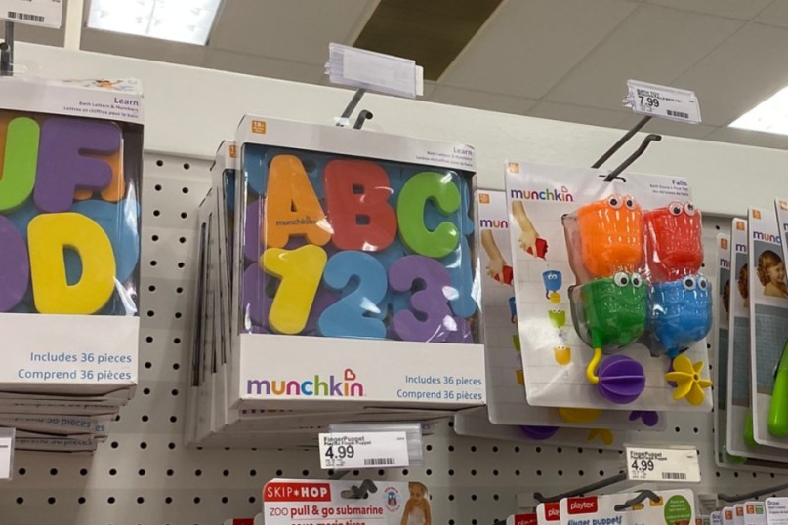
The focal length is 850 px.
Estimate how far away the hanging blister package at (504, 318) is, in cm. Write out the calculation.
Endpoints: (480, 188), (651, 429)
Actual size ≈ 35.2 cm
Size in the image = √((651 − 480)² + (429 − 188)²) = 296 px
Depth = focal length × actual size / size in the image = 850 × 35.2 / 296 = 101.1 cm
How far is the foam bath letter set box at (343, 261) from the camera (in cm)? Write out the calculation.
Endpoints: (354, 128), (354, 405)
Actual size ≈ 25.5 cm
Size in the image = 405 − 128 = 277 px
Depth = focal length × actual size / size in the image = 850 × 25.5 / 277 = 78.2 cm
